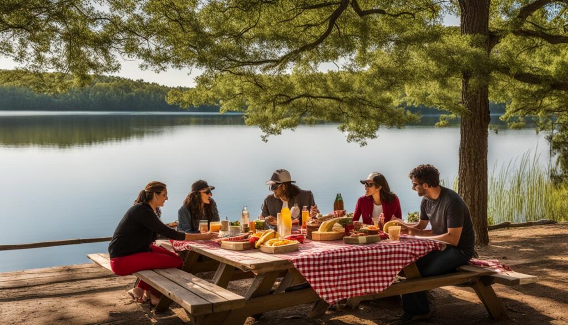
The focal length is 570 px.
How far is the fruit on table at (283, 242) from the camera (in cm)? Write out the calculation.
Edges: (264, 243), (299, 243)
Physical size ≈ 24.8 cm
Size in the image = 299 - 264 = 35 px
Distance = focal length * physical size / size in the image = 570 * 24.8 / 35 = 403.9 cm
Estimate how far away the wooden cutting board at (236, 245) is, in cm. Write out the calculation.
Edges: (220, 245), (253, 246)
Physical size ≈ 24.4 cm
Size in the image = sqrt((253 - 220)^2 + (246 - 245)^2) = 33 px
Distance = focal length * physical size / size in the image = 570 * 24.4 / 33 = 421.5 cm
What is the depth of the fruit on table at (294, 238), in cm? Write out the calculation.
Edges: (285, 237), (303, 243)
Physical size ≈ 14.8 cm
Size in the image = sqrt((303 - 285)^2 + (243 - 237)^2) = 19 px
Distance = focal length * physical size / size in the image = 570 * 14.8 / 19 = 444.0 cm
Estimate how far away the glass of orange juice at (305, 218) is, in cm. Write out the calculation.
Edges: (305, 205), (305, 228)
Physical size ≈ 20.2 cm
Size in the image = 228 - 205 = 23 px
Distance = focal length * physical size / size in the image = 570 * 20.2 / 23 = 500.6 cm
